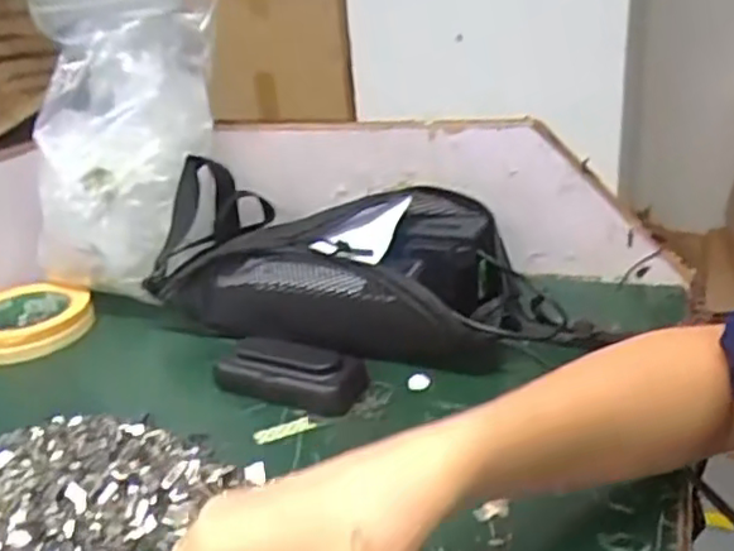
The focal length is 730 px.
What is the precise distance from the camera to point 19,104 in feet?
7.30

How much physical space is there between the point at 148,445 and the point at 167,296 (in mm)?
164

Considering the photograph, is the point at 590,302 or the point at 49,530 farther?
the point at 590,302

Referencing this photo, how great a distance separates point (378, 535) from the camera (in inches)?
9.99

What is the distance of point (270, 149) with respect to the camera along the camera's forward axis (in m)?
0.68

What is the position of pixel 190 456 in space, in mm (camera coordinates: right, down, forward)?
(-104, 107, 432)

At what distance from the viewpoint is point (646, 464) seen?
1.123ft

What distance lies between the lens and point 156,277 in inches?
23.44

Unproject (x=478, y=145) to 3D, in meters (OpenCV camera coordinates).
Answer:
(0.092, -0.107, 0.606)

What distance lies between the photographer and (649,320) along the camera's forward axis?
1.847ft

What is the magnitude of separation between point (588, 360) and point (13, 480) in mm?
314

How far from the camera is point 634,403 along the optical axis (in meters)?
0.32

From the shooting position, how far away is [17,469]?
16.75 inches

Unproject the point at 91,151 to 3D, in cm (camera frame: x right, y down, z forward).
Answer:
(-22.1, -10.0, 58.8)

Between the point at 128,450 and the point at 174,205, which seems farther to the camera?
the point at 174,205

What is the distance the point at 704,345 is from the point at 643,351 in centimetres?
2.9

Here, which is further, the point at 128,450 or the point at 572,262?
the point at 572,262

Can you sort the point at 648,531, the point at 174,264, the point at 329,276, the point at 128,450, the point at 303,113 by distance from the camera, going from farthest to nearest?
the point at 303,113, the point at 174,264, the point at 329,276, the point at 128,450, the point at 648,531

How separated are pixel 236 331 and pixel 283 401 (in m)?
0.11

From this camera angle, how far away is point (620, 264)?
23.75 inches

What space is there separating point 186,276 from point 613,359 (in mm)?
341

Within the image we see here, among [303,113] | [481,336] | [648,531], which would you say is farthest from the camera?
[303,113]

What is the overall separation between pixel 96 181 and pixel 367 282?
244 millimetres
